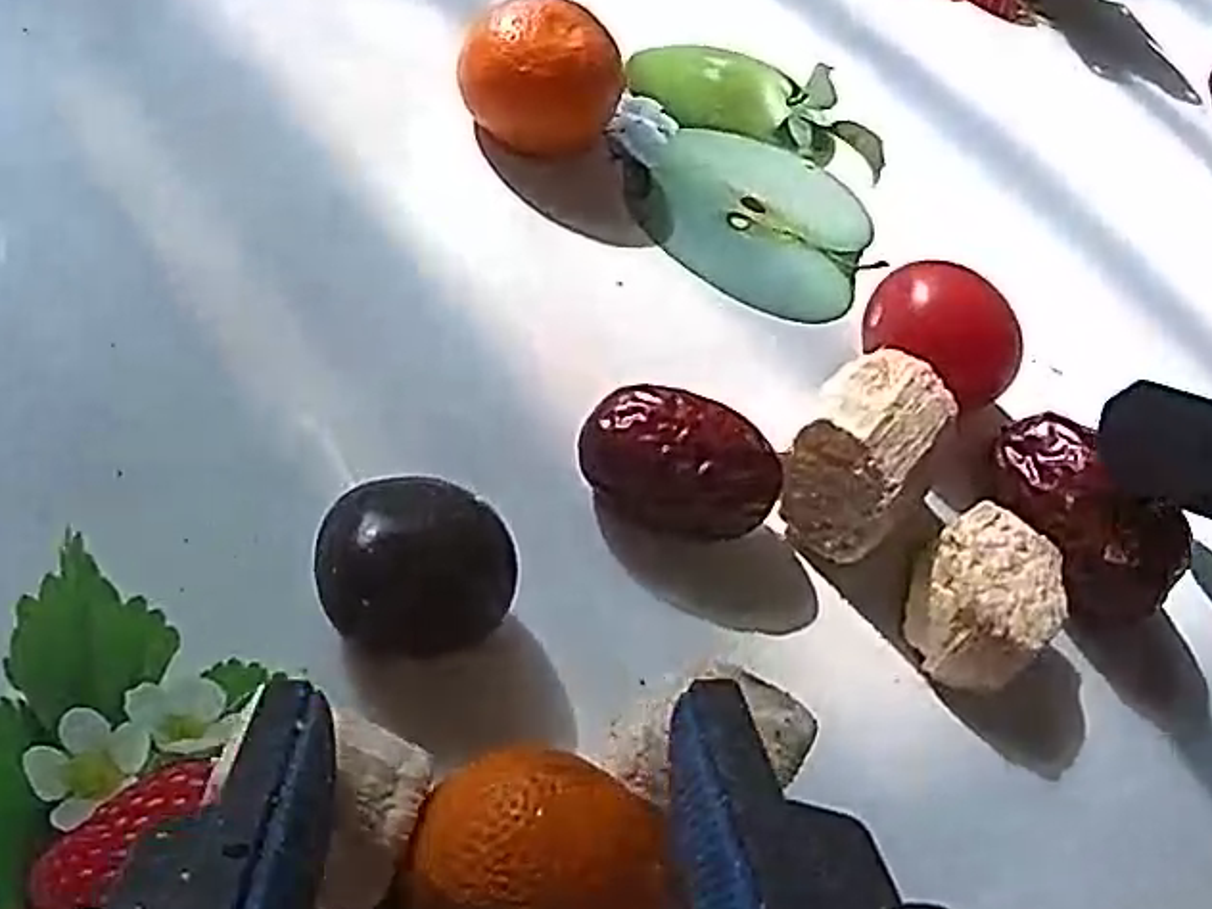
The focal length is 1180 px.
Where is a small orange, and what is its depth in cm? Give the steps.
Position in the image: (536, 68)
Edges: (464, 39), (613, 109)
Span in pixels = sqrt((613 - 464)**2 + (109 - 39)**2) = 165 px
Actual span ~ 3.3 cm
Distance = focal length * actual span / span in pixels = 1180 * 3.3 / 165 = 23.6 cm
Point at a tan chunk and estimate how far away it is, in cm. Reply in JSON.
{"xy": [984, 605], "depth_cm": 17.5}
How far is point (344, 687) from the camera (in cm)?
16.1
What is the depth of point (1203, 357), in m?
0.260
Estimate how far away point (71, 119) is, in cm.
21.6
